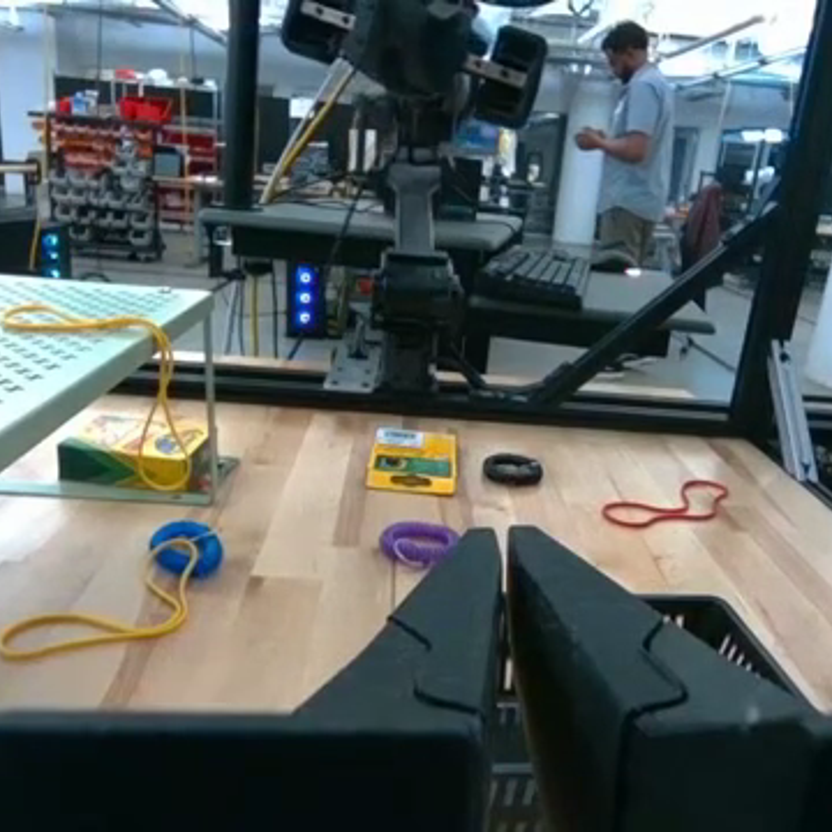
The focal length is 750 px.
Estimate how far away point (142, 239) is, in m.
4.111
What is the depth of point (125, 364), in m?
0.343
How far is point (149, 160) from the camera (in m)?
3.993
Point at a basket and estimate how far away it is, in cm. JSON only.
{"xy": [509, 798], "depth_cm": 26.7}
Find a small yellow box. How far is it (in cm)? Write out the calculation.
Position in the image: (412, 461)
Endpoints: (371, 457), (456, 466)
Size in the image = √((456 - 371)² + (466 - 457)²) = 85 px
Physical size ≈ 7.3 cm
Depth = focal length · physical size / size in the image = 750 · 7.3 / 85 = 64.4 cm
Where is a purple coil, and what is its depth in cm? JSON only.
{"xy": [417, 544], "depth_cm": 50.8}
